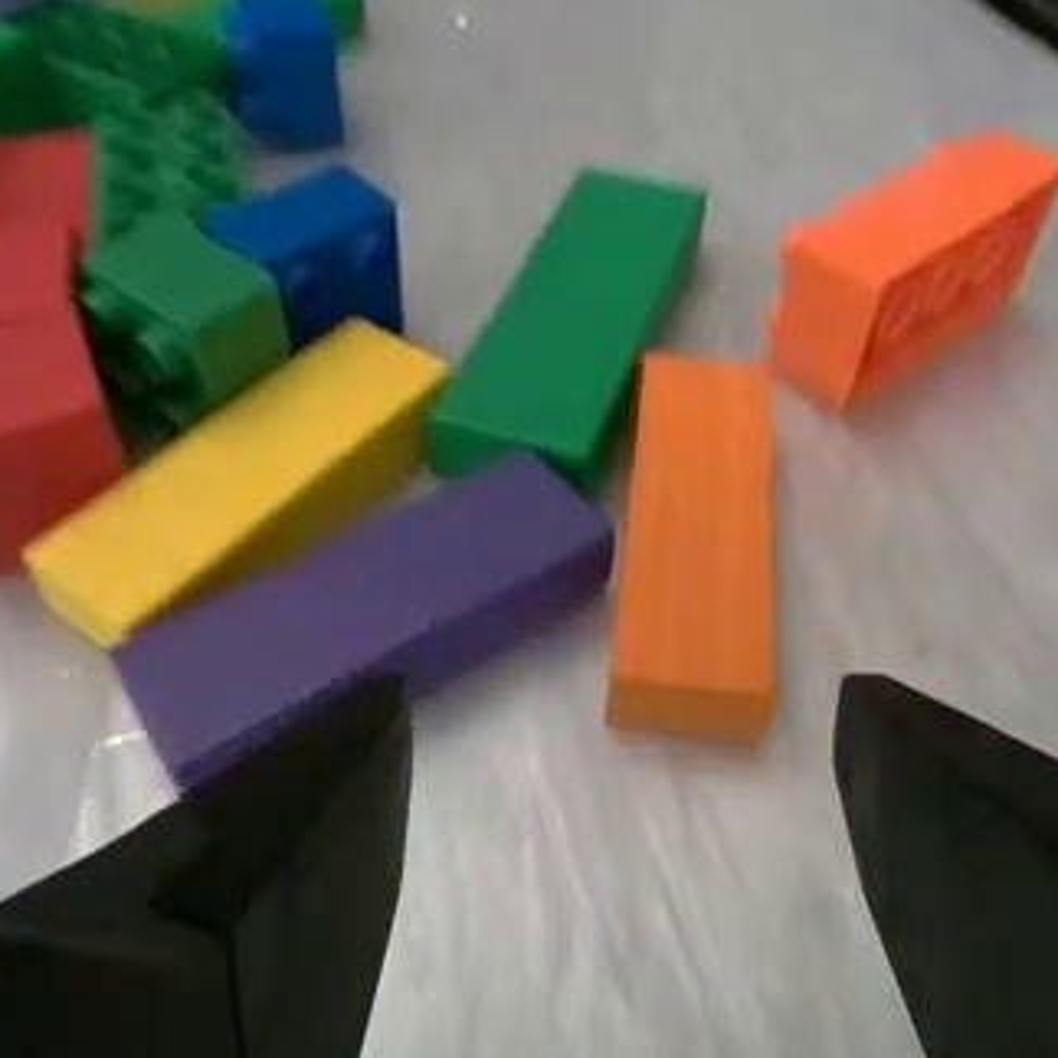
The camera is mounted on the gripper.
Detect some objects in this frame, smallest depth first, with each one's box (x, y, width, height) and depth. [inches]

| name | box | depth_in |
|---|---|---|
| orange block | [606, 354, 170, 386] | 6.3 |
| purple block | [115, 455, 498, 331] | 6.3 |
| green block | [85, 210, 203, 219] | 6.9 |
| yellow block | [26, 321, 423, 328] | 7.0 |
| green block | [429, 170, 275, 318] | 7.6 |
| blue toy brick | [206, 164, 200, 186] | 7.6 |
| green block | [92, 88, 157, 158] | 9.1 |

